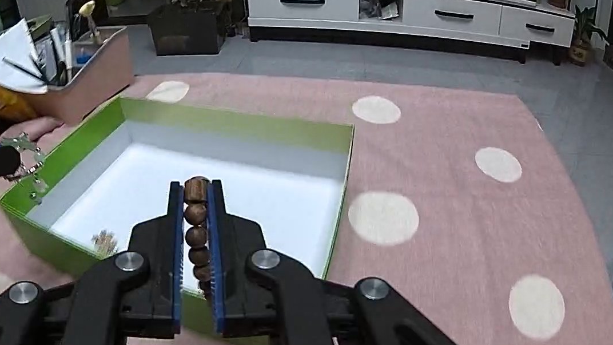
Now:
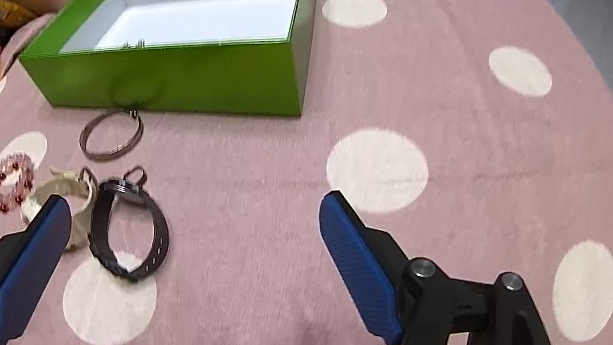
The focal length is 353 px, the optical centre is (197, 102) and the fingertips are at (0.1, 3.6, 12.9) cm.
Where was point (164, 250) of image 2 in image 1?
out of view
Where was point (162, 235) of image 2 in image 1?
out of view
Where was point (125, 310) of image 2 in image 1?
out of view
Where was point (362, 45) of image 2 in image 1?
[384, 272]
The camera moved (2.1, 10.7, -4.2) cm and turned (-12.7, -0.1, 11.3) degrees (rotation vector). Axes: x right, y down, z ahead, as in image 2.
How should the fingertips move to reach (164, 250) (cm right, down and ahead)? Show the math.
In image 1: out of view, so can't triangulate
Depth ≈ 20.8 cm
Right of the camera ≈ -2.1 cm
Down from the camera ≈ 9.4 cm
From the fingertips = (right, down, depth) - fingertips = (-2.1, 9.4, 20.8) - (0.1, 3.6, 12.9) = (-2.2, 5.8, 7.9) cm
Between the fingers? no
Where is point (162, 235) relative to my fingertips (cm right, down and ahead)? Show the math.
In image 1: out of view, so can't triangulate
Depth ≈ 21.1 cm
Right of the camera ≈ -2.2 cm
Down from the camera ≈ 8.4 cm
From the fingertips = (right, down, depth) - fingertips = (-2.2, 8.4, 21.1) - (0.1, 3.6, 12.9) = (-2.3, 4.8, 8.2) cm
Between the fingers? no
